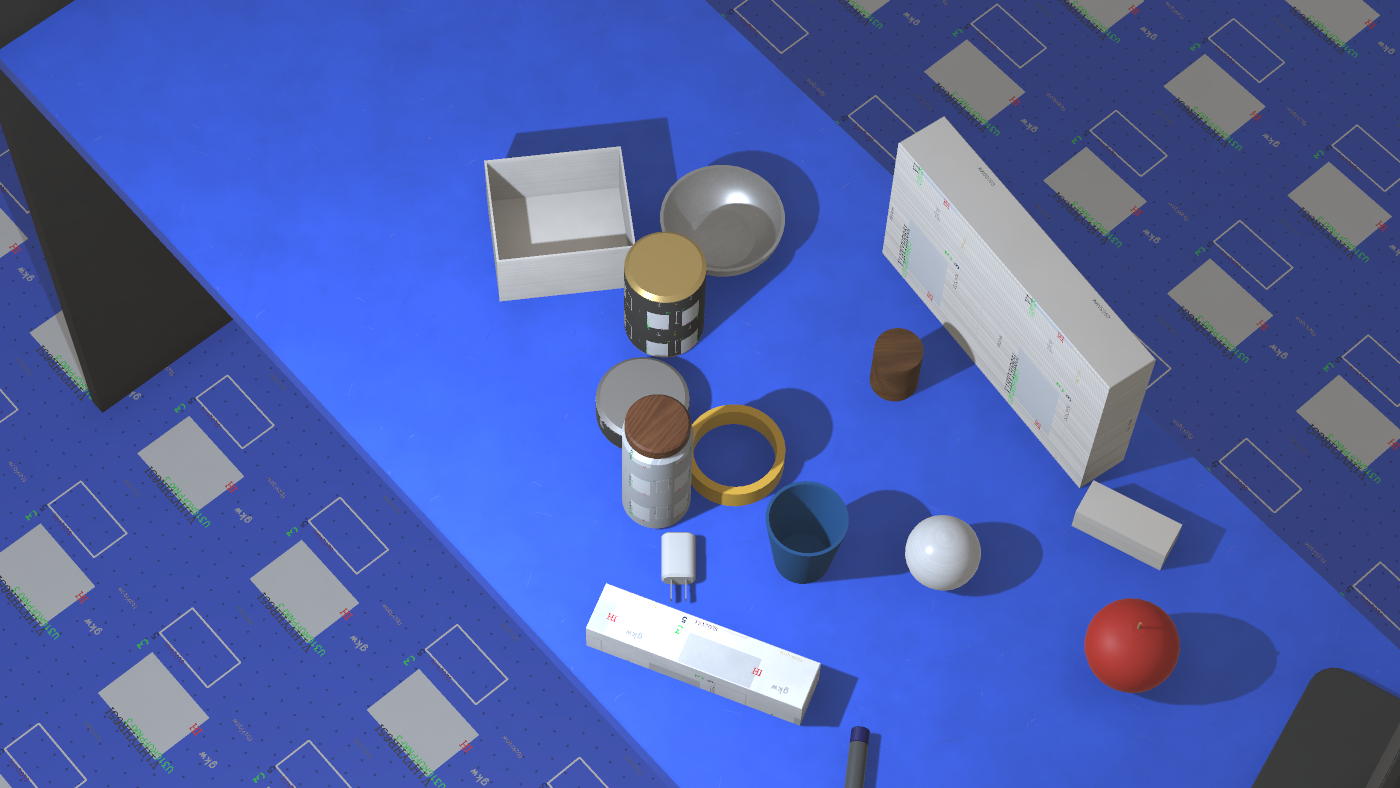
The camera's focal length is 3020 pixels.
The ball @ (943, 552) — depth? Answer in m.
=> about 2.63 m
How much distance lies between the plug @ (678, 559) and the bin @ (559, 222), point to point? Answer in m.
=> about 0.38 m
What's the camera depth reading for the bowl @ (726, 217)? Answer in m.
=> about 2.86 m
